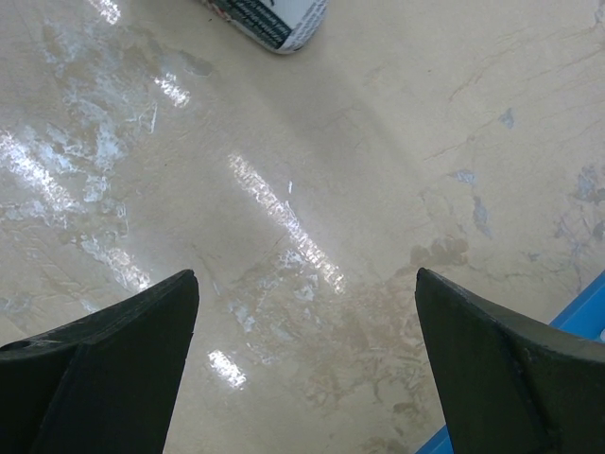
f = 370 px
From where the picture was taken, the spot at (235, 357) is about 0.299 metres away.
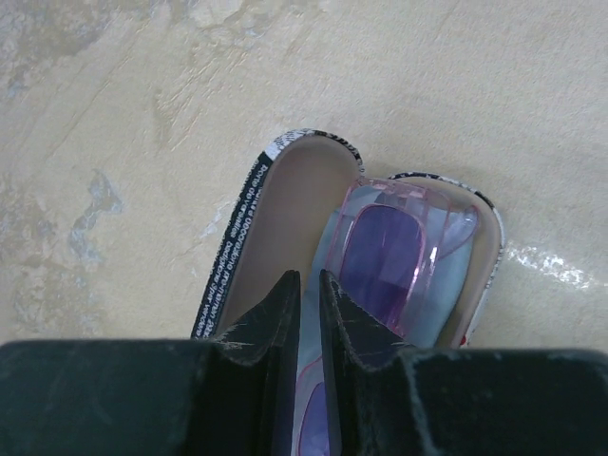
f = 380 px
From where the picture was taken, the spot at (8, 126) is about 0.261 metres away.
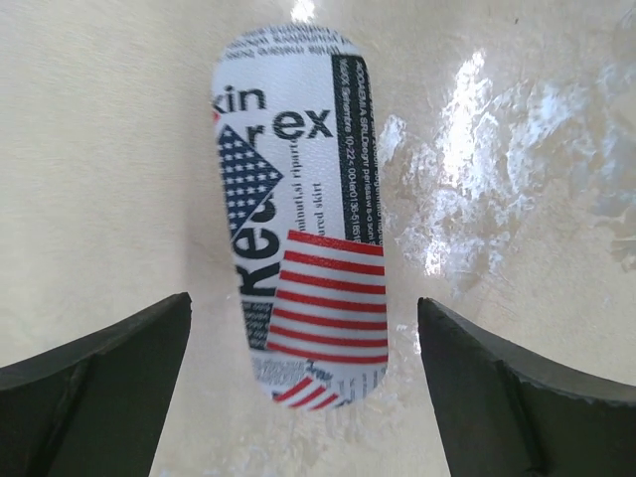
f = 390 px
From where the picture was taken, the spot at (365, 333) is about 0.158 metres away.
